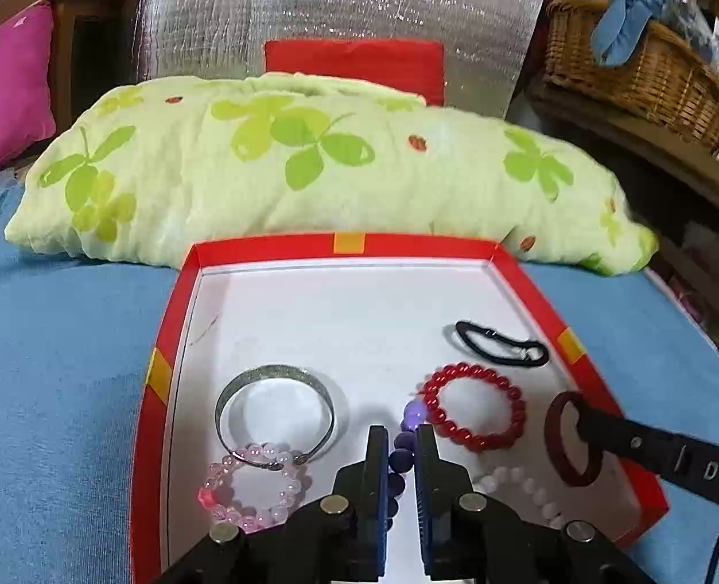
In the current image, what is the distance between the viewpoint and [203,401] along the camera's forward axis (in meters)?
0.179

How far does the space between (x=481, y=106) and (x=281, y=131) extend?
73.7cm

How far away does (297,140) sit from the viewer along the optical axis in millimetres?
275

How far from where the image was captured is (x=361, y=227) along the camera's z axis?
0.292 m

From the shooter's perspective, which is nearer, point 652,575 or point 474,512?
point 474,512

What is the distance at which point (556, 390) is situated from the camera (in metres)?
0.209

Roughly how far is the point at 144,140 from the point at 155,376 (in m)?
0.216

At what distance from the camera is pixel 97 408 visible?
0.166 m

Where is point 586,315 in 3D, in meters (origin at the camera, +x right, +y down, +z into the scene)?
(0.225, 0.017, 0.300)

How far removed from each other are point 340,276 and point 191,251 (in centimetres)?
12.0

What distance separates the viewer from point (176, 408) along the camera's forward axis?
6.77 inches

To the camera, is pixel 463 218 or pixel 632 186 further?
pixel 632 186

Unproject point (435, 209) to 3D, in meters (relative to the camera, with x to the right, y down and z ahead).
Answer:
(0.065, -0.074, 0.298)

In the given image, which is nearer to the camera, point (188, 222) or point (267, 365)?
point (267, 365)

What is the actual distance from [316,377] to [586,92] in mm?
732

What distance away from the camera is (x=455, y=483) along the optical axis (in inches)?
3.07

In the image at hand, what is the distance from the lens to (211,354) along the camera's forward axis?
20.6 centimetres

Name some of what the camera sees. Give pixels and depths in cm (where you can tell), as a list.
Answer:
- purple bead bracelet (409,416)
- silver bangle (275,407)
- red tray (163,411): 16.0 cm
- tie (570,438)
- green floral pillow (309,163): 27.6 cm
